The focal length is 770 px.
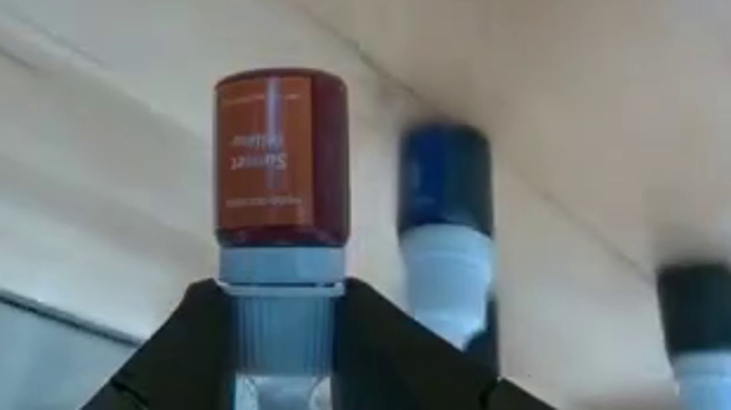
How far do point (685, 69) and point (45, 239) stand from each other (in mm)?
171

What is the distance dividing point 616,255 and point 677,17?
0.293ft

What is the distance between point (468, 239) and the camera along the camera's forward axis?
152 mm

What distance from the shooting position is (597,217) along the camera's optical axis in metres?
0.193

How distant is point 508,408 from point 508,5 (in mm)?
77

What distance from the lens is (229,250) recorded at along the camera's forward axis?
9.9 centimetres

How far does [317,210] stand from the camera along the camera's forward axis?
3.81 inches

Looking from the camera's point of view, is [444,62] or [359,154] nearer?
[444,62]

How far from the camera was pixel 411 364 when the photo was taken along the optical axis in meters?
0.084

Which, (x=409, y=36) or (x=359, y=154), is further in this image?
(x=359, y=154)

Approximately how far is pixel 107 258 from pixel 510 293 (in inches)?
4.79

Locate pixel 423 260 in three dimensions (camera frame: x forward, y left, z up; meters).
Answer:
(0.152, -0.010, -0.011)

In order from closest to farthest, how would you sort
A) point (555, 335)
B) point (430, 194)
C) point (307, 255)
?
point (307, 255)
point (430, 194)
point (555, 335)

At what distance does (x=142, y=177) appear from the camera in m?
0.185

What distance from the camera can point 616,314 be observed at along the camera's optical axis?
0.247 m

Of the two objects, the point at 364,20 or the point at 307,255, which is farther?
the point at 364,20

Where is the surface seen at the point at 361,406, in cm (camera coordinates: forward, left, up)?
(9.4, 0.1, -2.4)

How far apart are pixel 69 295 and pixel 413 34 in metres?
0.178

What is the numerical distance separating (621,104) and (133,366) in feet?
0.364

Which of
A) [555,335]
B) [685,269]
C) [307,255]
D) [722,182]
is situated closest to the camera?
[307,255]

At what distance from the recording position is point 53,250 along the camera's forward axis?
0.226 metres

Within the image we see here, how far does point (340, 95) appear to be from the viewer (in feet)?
0.332

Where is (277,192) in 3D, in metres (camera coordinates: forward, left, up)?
(0.097, 0.011, 0.002)
